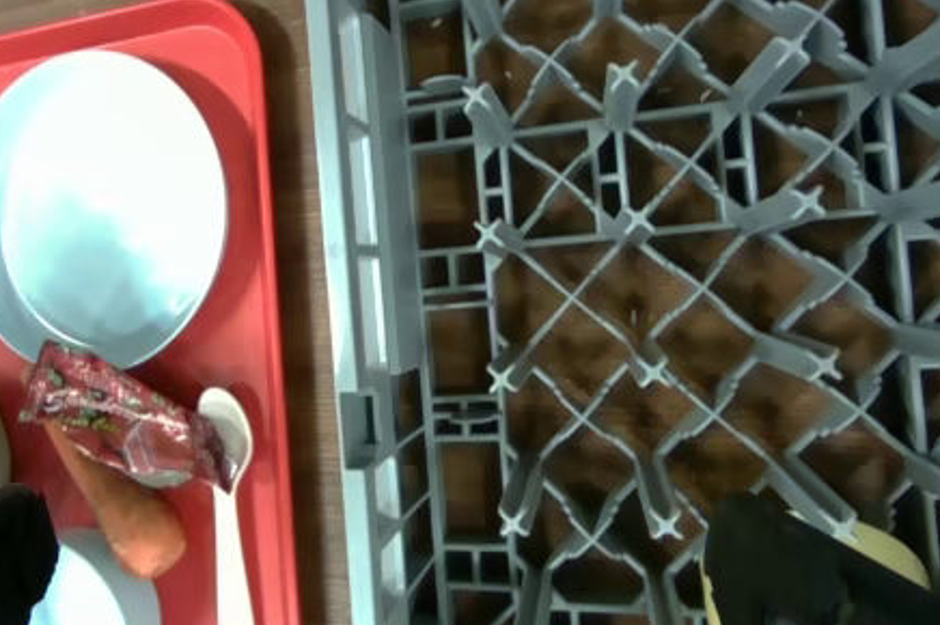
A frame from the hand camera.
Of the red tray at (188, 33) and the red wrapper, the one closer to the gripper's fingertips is the red wrapper.
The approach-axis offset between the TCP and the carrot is 20.3 cm.
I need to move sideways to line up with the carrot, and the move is 12.2 cm left.
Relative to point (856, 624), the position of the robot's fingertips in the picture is higher.
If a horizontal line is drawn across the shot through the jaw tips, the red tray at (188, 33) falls above it.
